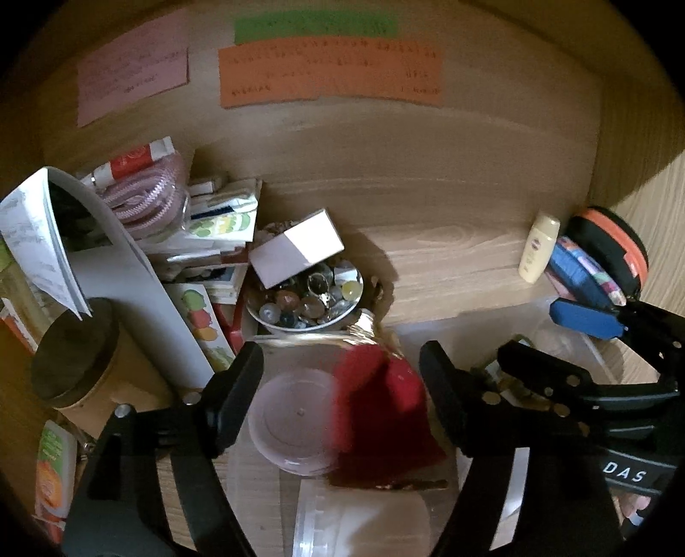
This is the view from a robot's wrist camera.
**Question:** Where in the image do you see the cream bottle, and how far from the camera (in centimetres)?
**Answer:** 537,247, 28.3 cm

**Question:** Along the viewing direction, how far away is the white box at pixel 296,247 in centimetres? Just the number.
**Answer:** 19.6

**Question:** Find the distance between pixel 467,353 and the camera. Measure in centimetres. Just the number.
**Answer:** 23.1

